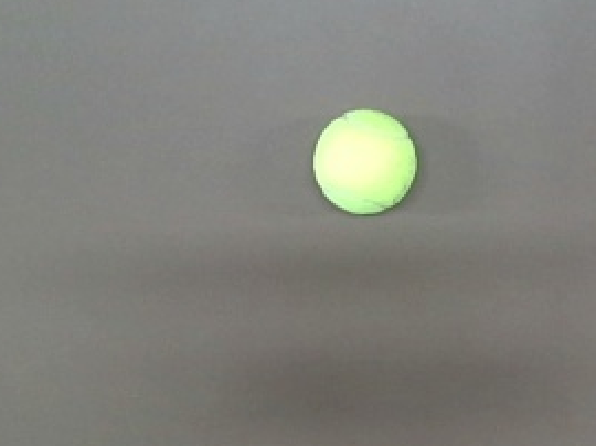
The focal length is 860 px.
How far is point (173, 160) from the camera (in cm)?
57.8
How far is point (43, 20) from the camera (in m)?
0.558
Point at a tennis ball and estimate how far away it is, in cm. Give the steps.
Position in the image: (363, 166)
Endpoints: (312, 162), (418, 162)
Apparent span = 418 - 312 = 106 px
True span ≈ 6.7 cm
Distance = focal length * true span / apparent span = 860 * 6.7 / 106 = 54.4 cm
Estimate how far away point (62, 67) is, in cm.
56.5
